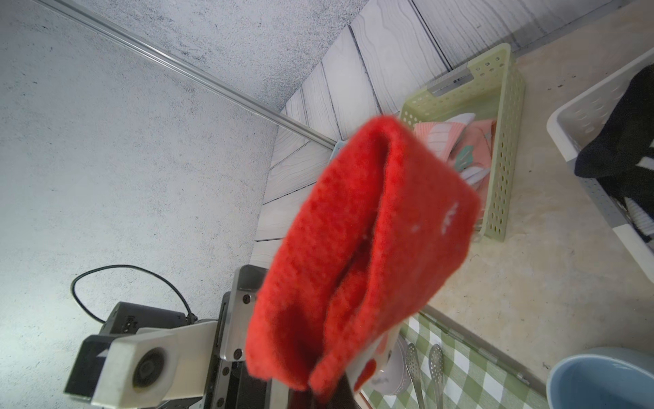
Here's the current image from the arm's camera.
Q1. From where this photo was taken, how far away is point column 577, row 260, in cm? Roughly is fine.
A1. 29

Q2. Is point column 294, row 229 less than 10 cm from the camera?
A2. yes

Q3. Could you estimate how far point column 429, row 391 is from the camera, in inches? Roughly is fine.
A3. 15

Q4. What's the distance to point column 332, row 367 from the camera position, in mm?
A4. 67

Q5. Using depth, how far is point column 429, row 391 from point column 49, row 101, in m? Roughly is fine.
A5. 1.03

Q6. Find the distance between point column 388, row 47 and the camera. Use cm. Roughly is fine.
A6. 50

